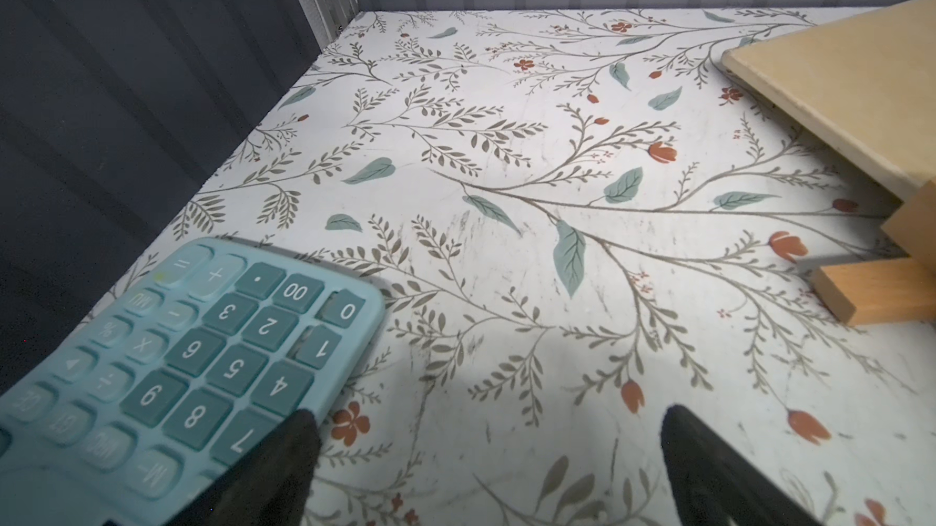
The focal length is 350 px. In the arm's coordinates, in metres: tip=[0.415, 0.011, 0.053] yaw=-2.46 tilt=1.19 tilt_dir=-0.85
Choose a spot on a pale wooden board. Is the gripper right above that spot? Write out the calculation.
Pale wooden board: pixel (881, 79)
Where the gripper would land: (496, 453)
Gap right in the picture: about 0.208 m
Gap up in the picture: about 0.150 m
Picture right, in the arm's axes = (cos(yaw), sin(yaw)) = (cos(-2.46), sin(-2.46)) = (-0.777, -0.630)
Picture up, in the arm's axes = (-sin(yaw), cos(yaw)) = (0.630, -0.777)
Move = gap right * picture right + gap up * picture up = 0.208 * (-0.777, -0.630) + 0.150 * (0.630, -0.777) = (-0.067, -0.248) m
New position = tip + move = (0.415, 0.011) + (-0.067, -0.248) = (0.348, -0.237) m
Length of the move = sqrt((-0.067)^2 + (-0.248)^2) = 0.257 m
Lined up (within 0.02 m)? 0.257 >= 0.02, so no
